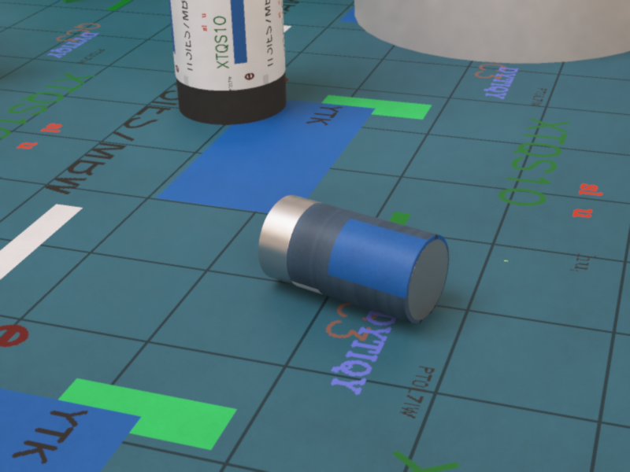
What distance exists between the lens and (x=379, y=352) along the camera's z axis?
0.946ft

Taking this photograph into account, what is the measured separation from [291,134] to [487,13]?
0.399 feet

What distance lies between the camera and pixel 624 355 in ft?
0.932

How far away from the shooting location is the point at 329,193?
375mm

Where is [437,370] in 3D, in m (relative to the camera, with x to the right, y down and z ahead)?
(0.032, 0.036, 0.280)

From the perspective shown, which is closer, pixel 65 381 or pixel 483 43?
pixel 65 381

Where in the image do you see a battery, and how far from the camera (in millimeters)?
[354, 257], 293 millimeters

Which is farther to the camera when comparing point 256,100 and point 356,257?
point 256,100

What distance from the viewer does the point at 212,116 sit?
433 mm

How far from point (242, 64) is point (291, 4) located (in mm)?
174

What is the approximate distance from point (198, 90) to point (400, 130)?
0.274 feet

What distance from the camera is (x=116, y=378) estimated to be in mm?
281

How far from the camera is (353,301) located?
30.1cm

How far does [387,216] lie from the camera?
358mm

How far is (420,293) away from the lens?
29.4 centimetres

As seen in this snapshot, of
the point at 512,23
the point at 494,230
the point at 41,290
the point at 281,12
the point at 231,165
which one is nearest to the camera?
the point at 41,290

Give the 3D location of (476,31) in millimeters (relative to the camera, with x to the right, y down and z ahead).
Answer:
(75, -94, 487)

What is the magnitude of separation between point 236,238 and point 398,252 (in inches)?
3.02
